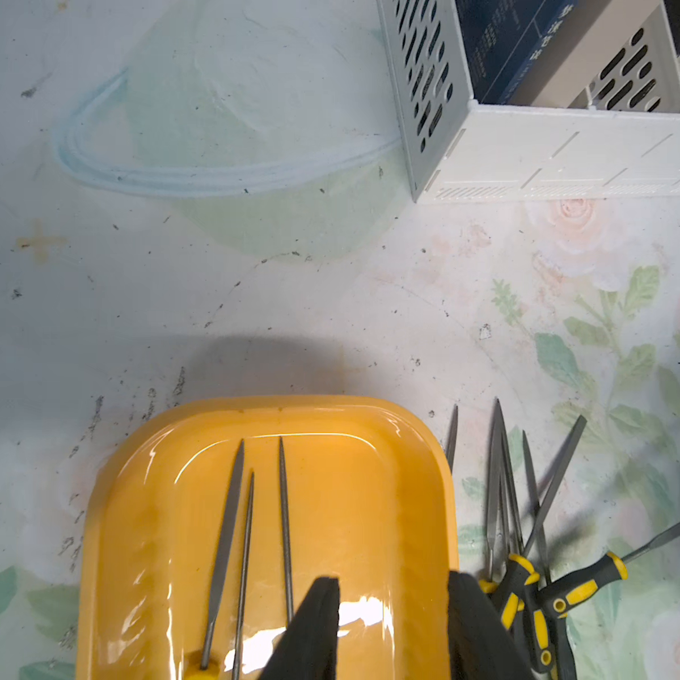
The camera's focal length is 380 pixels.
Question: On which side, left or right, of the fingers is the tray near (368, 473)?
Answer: From what I can see, left.

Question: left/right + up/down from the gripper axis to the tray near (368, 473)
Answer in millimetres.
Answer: In the gripper's frame, pointing the fingers straight at the tray near (368, 473) calls for a shift of 16mm left and 87mm down.

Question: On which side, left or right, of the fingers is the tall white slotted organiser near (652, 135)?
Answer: From what I can see, right.

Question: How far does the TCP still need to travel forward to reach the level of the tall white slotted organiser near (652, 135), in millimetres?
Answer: 237mm ahead.

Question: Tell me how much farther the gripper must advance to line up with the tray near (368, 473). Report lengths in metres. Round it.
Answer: 0.13m in the pointing direction.

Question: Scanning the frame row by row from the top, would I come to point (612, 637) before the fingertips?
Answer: No.

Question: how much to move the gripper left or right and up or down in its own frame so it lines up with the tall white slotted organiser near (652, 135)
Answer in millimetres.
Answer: It's 178mm right and 101mm up in the gripper's frame.

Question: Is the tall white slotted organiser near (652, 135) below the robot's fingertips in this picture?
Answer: No.

